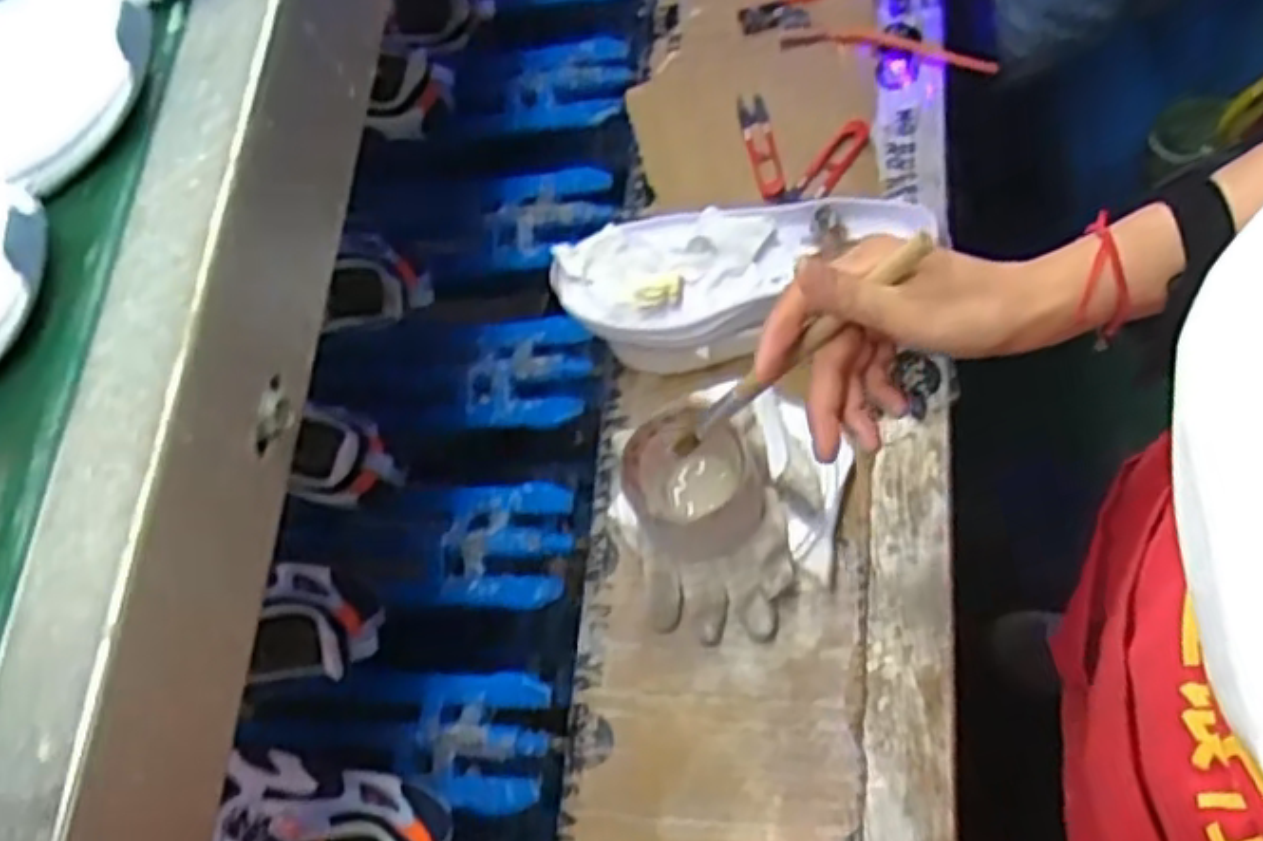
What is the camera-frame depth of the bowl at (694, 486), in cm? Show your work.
Edge pixels: (691, 401), (691, 564)
Physical size across the line of sight ~ 10.4 cm
Apparent size = 564 - 401 = 163 px
Focal length ~ 1080 px
Depth = focal length * physical size / apparent size = 1080 * 10.4 / 163 = 68.9 cm
